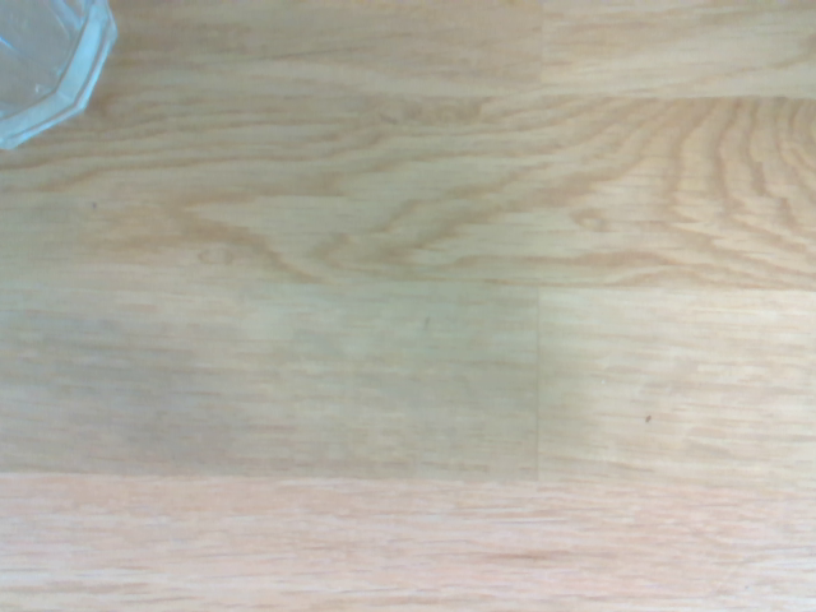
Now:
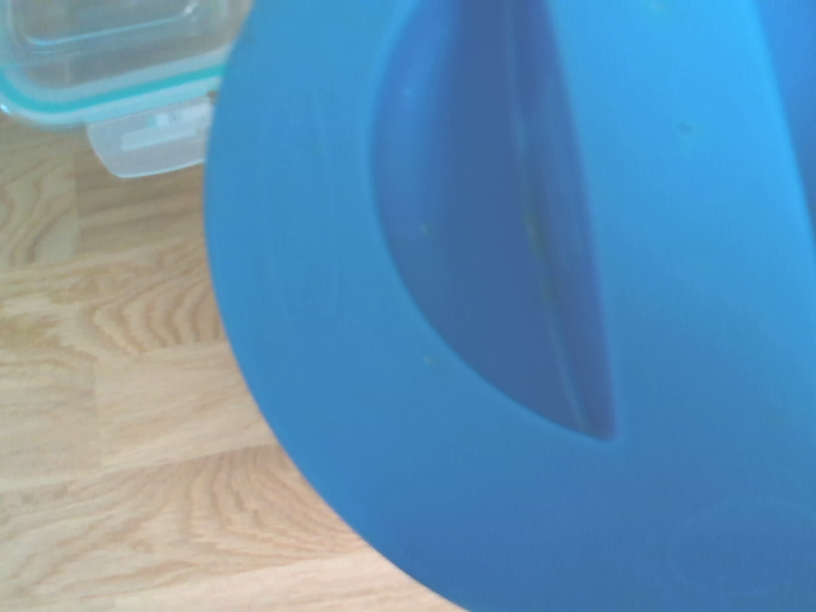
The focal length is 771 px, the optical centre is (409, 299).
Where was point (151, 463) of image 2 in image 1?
[620, 92]
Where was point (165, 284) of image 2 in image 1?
out of view
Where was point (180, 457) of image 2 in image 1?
[669, 91]
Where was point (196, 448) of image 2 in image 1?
[698, 82]
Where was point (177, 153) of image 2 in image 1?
out of view
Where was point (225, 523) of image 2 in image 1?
[731, 209]
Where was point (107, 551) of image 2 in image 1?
[535, 217]
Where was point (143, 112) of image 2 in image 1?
out of view
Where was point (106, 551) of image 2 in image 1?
[533, 217]
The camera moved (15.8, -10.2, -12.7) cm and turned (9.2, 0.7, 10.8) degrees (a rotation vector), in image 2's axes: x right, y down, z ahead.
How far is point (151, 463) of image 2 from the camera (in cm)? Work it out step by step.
Same point in image 1: (620, 92)
Lens distortion: small
With the camera's turn undone = (620, 92) rotated by (-9.2, -0.7, -10.8) degrees = (574, 187)
Shift in x = 574 − 151 = 423 px
Pixels from centre = 574 − 409 = 165 px
Depth = (focal length × move right − pixels from centre × move ahead) ÷ shift = (771 × 15.8 − 165 × (-12.7)) ÷ 423 = (12181.8 − (-2095.5)) ÷ 423 = 14277.3 ÷ 423 = 33.8 cm
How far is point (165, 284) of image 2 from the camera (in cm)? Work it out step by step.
Same point in image 1: out of view, so can't triangulate
Depth by eye ≈ 35.6 cm
